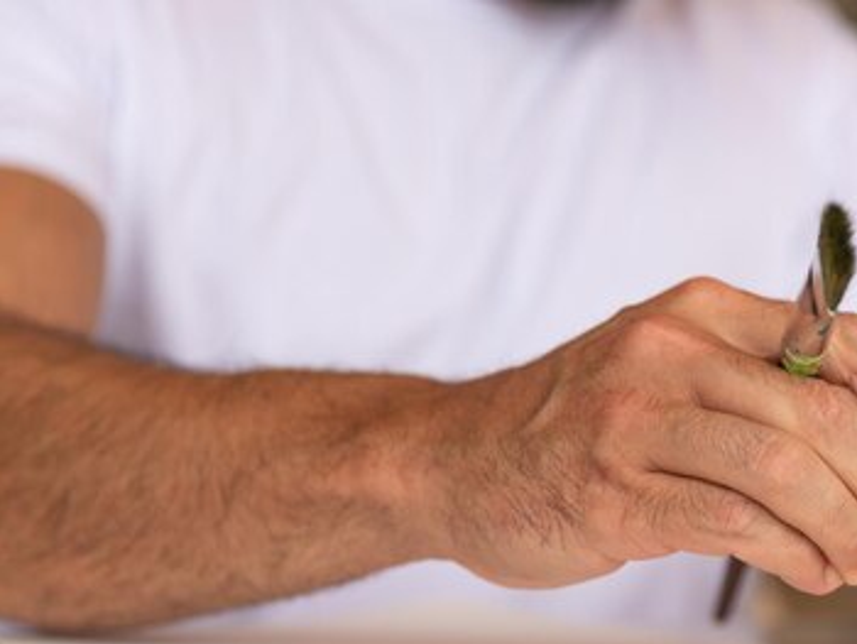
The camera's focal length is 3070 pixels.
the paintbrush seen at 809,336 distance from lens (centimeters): 94.4
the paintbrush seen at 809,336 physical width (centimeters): 1.0
